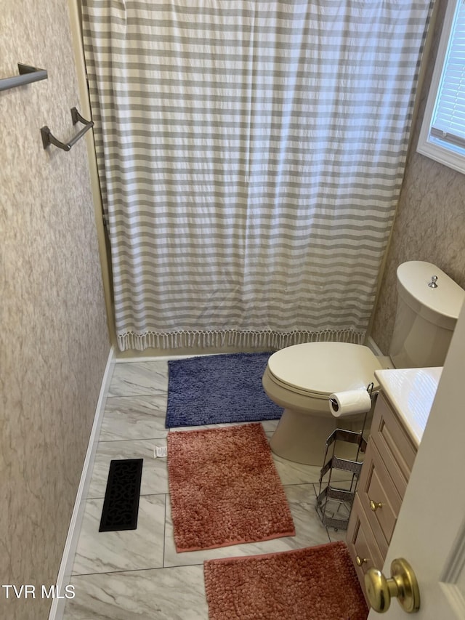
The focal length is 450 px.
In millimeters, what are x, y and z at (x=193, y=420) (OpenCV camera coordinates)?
(-187, 530, 2158)

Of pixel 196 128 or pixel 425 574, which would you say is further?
pixel 196 128

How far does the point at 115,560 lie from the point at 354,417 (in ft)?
3.39

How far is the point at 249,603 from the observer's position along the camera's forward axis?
1443 mm

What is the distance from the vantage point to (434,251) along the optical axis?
1.97m

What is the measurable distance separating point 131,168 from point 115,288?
1.97 ft

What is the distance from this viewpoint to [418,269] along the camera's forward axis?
1.84 meters

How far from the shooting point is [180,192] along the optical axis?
2.13m

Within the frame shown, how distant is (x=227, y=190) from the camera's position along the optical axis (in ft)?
7.07

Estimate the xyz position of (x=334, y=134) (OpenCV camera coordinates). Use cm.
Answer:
(47, -82, 209)

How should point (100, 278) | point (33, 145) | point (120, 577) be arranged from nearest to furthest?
point (33, 145), point (120, 577), point (100, 278)

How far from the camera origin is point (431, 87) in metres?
1.97

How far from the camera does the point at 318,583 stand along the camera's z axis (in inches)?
59.1

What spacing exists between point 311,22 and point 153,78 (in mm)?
696

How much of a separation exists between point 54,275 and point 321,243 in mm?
1385

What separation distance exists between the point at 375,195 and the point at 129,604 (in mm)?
2007

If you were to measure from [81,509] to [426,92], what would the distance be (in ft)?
7.47

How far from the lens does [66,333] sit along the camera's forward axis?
155 cm

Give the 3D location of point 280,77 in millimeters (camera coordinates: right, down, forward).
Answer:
(207, -1011, 1954)

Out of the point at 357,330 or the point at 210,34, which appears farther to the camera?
the point at 357,330

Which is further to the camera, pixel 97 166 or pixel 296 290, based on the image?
pixel 296 290

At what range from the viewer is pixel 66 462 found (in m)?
1.52

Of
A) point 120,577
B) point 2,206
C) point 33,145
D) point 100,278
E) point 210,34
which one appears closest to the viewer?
point 2,206
